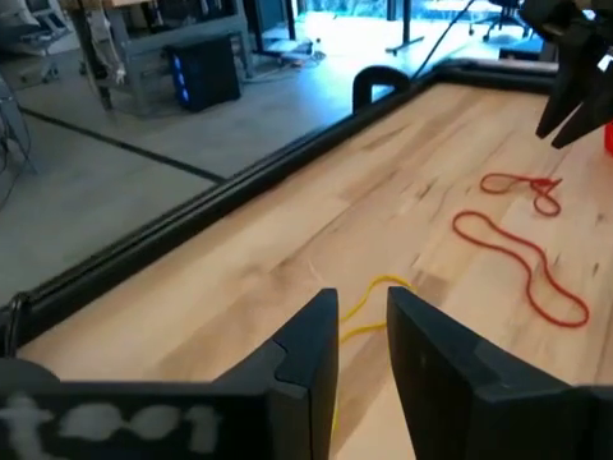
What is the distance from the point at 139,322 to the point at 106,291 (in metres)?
0.052

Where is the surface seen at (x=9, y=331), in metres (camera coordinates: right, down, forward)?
(-0.196, 0.067, 0.281)

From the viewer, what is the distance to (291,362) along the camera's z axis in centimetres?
6.7

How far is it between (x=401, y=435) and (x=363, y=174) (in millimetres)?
299

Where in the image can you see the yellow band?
(367, 304)

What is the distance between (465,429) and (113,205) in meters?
2.439

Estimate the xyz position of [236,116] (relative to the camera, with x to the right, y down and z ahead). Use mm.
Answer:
(-526, -861, 3197)

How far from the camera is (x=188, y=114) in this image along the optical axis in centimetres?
335.9

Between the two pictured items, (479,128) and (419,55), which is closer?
(479,128)

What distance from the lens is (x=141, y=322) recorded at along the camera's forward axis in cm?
30.7

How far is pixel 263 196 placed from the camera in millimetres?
441

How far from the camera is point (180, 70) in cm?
324.4

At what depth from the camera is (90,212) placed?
7.227 feet

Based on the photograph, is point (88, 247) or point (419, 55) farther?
point (419, 55)

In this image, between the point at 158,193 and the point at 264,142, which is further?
the point at 264,142

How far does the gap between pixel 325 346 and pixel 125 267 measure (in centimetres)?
31.5

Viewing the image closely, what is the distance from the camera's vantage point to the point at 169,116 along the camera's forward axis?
3.340 m

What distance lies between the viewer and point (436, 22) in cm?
397.3
